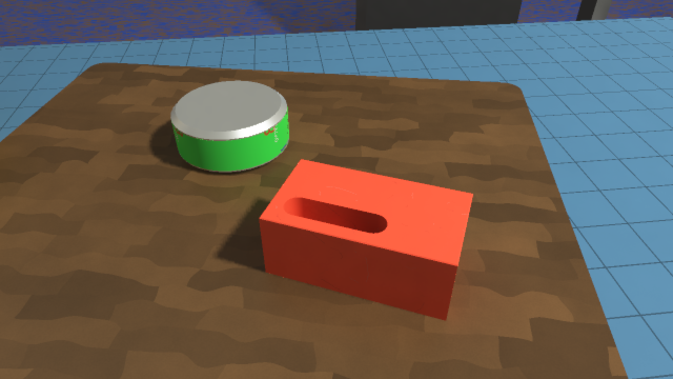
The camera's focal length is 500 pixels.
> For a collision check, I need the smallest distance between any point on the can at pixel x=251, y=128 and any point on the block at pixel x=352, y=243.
0.06 m.
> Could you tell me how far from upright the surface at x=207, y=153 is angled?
0 degrees.
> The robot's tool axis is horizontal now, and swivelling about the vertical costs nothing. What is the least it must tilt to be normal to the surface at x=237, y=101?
90 degrees.
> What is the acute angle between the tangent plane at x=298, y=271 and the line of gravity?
0 degrees.
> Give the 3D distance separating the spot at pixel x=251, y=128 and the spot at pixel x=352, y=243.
0.13 m.
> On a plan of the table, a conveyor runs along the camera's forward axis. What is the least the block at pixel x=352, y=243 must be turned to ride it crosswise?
19 degrees.
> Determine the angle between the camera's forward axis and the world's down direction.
52 degrees.
